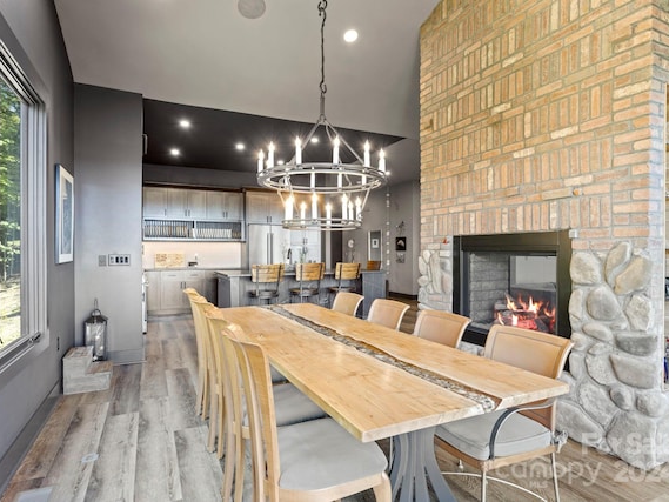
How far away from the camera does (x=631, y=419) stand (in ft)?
7.37

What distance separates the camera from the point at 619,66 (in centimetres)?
236

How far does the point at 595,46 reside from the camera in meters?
2.48

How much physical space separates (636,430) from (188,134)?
619cm

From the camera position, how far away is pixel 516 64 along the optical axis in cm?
299

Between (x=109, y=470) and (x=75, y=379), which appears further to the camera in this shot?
(x=75, y=379)

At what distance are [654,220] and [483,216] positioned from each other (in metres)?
1.18

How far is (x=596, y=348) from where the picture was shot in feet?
7.96

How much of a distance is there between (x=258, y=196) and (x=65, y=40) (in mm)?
4960

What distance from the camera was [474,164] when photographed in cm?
334

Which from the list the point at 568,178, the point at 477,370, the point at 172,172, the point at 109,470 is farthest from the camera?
the point at 172,172

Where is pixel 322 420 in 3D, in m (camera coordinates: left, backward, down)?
(0.05, -1.71, 0.75)

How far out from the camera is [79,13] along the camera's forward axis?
136 inches

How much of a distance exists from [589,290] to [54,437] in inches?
142

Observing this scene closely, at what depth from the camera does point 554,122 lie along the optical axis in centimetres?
271

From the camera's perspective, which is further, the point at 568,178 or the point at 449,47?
the point at 449,47

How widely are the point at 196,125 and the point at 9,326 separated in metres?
3.98

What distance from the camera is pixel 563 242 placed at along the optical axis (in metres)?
2.65

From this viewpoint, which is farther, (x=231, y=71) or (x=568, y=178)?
(x=231, y=71)

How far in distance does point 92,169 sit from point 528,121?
4187 mm

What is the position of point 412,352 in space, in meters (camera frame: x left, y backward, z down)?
(-0.39, -1.95, 0.51)

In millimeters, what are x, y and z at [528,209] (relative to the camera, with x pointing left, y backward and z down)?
(-1428, -2889, -303)

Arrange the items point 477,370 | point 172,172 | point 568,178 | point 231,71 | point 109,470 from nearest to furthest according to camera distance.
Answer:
point 477,370
point 109,470
point 568,178
point 231,71
point 172,172
